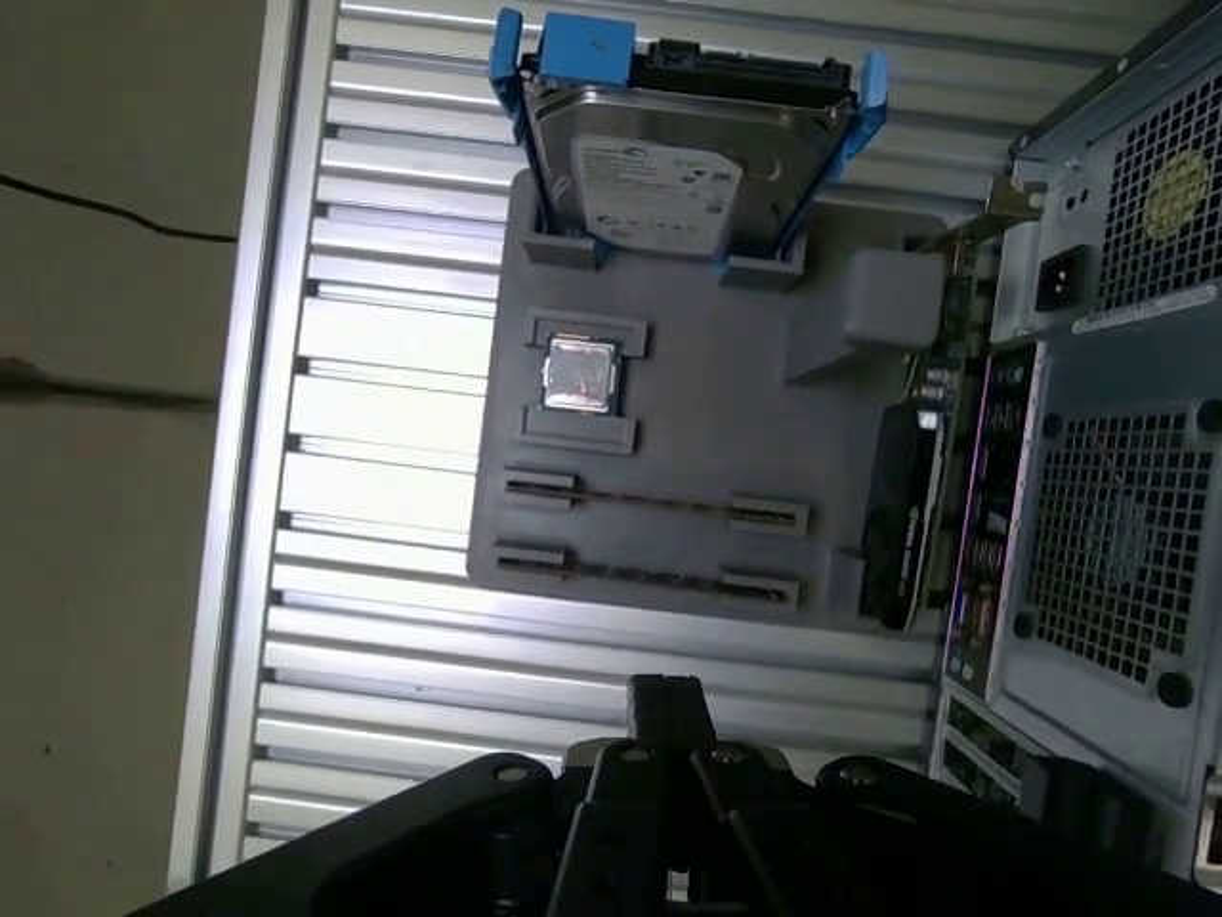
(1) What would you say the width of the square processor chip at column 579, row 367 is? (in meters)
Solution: 0.035 meters
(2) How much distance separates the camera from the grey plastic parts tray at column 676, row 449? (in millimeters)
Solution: 369 millimeters
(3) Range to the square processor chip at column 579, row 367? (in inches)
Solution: 14.1 inches
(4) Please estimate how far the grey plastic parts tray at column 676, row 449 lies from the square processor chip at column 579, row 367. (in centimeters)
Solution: 6.2 centimeters
